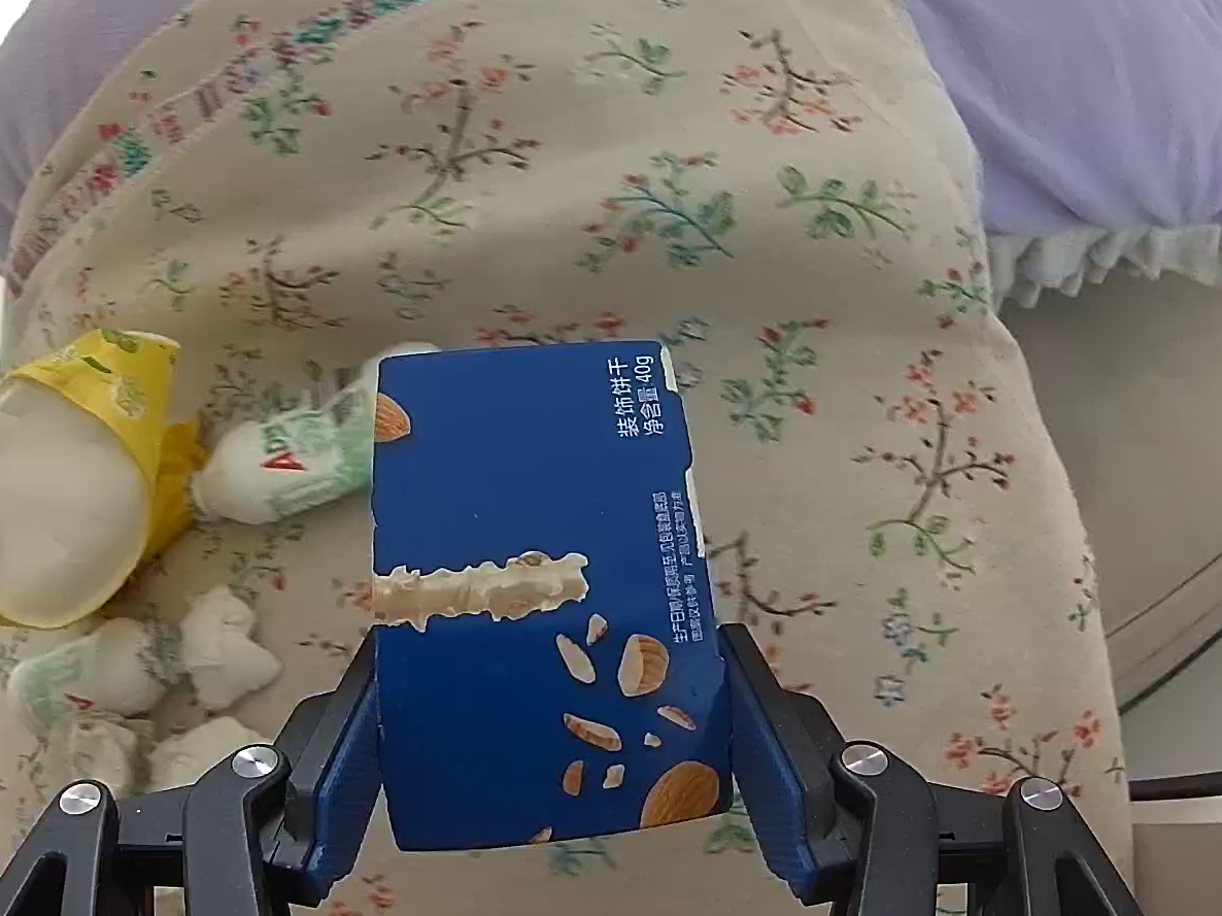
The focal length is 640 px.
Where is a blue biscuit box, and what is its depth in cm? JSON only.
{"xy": [553, 688], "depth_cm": 10.0}
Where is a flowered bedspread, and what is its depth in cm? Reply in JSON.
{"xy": [587, 89], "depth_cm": 18.8}
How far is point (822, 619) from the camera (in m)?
0.175
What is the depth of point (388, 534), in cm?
10.5
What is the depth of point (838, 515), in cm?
18.7
